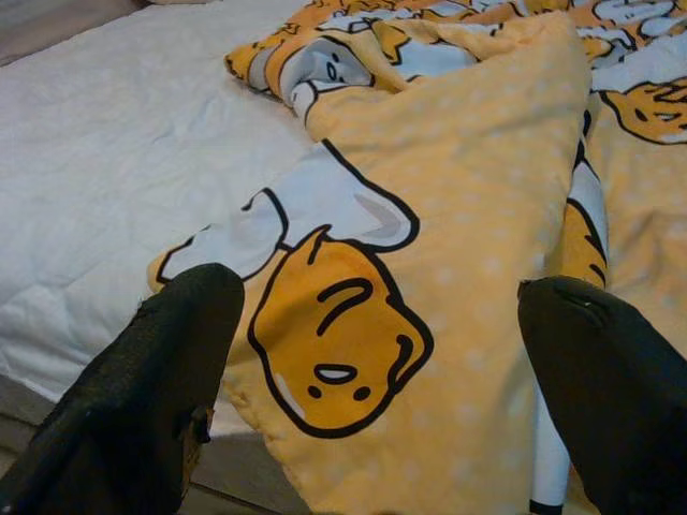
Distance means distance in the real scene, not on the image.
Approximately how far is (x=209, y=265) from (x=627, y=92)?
50.1 centimetres

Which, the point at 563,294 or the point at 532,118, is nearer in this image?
the point at 563,294

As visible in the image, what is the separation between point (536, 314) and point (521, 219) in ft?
0.624

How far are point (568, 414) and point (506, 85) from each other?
0.366 metres

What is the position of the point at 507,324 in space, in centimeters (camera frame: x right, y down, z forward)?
(8.1, 3.3, 22.3)

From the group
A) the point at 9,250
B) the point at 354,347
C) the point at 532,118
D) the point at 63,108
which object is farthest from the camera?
the point at 63,108

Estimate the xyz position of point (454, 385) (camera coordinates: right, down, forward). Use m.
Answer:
(0.054, 0.063, 0.221)

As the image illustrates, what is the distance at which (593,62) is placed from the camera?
515mm

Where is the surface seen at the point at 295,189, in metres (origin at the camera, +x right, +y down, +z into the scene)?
(-0.043, -0.059, 0.367)

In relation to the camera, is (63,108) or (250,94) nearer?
(250,94)

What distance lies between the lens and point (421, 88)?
405 mm

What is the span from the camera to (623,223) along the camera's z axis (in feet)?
1.019

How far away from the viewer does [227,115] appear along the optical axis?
1.975ft

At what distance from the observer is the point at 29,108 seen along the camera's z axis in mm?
794

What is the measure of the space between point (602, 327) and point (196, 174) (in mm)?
484

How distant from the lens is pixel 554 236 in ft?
0.868

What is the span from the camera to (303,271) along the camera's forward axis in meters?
0.295

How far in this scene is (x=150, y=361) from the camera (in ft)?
0.209

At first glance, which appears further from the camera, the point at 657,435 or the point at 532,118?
the point at 532,118

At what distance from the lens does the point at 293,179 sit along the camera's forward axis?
1.231 ft

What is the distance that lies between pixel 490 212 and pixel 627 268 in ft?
0.323

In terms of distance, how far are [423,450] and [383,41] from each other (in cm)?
47.2

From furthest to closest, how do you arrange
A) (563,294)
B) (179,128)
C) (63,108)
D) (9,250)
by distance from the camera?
(63,108)
(179,128)
(9,250)
(563,294)
